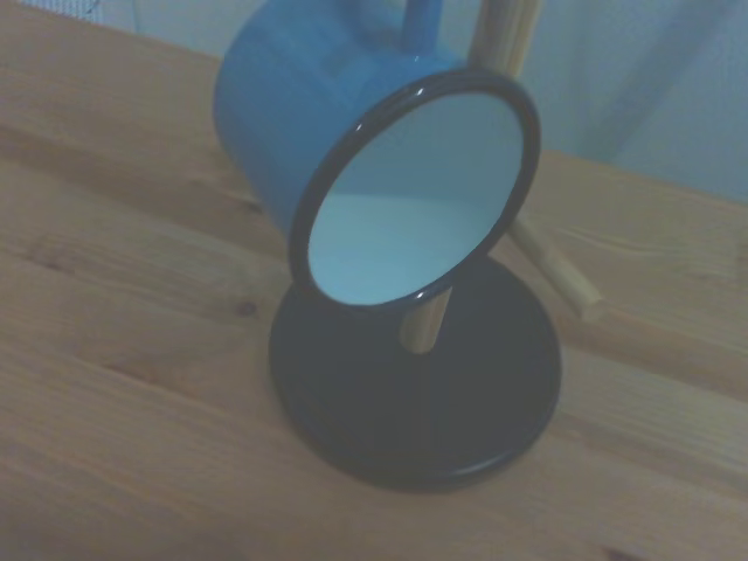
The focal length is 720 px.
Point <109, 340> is 0.0 centimetres above the work surface.
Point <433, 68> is 21.2 centimetres above the work surface.
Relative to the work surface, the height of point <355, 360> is 1.5 centimetres.
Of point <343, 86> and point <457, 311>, point <343, 86> is higher.
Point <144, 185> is 0.0 centimetres above the work surface.
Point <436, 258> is 13.5 centimetres above the work surface.
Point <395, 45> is 21.1 centimetres above the work surface.
